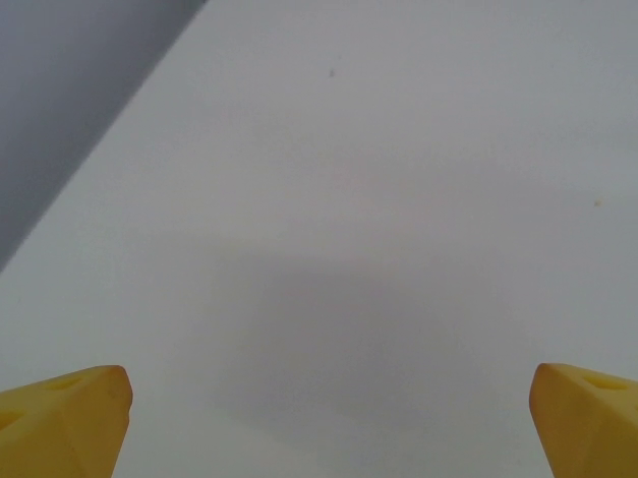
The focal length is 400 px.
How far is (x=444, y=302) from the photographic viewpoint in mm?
195

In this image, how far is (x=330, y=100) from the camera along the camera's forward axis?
0.898 feet

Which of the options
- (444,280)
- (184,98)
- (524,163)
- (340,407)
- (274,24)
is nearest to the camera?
(340,407)

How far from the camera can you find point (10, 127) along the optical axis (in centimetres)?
25.5

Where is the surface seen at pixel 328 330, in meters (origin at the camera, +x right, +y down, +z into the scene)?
(0.004, 0.044, 0.193)

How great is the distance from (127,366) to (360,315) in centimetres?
11.6

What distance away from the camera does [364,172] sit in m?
0.239

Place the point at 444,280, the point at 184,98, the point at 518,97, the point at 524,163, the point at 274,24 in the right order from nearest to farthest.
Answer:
the point at 444,280, the point at 524,163, the point at 518,97, the point at 184,98, the point at 274,24

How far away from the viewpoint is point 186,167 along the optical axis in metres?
0.254

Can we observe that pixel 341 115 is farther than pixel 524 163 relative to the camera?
Yes

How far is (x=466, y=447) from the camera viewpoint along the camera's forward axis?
16.3 centimetres

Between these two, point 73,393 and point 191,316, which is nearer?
point 73,393

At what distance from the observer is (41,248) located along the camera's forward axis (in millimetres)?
231

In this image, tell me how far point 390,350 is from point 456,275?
5.1 centimetres

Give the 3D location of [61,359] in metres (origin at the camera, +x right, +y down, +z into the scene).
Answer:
(-0.128, 0.060, 0.195)

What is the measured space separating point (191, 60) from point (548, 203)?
0.274 meters

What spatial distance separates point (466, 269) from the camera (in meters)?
0.202

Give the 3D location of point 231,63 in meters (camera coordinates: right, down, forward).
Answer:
(-0.068, -0.135, 0.306)

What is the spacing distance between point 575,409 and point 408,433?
0.103 m

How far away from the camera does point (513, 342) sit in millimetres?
182

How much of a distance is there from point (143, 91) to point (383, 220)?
21.2 cm

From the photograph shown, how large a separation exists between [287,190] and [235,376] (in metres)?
0.108

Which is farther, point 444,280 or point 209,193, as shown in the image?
point 209,193
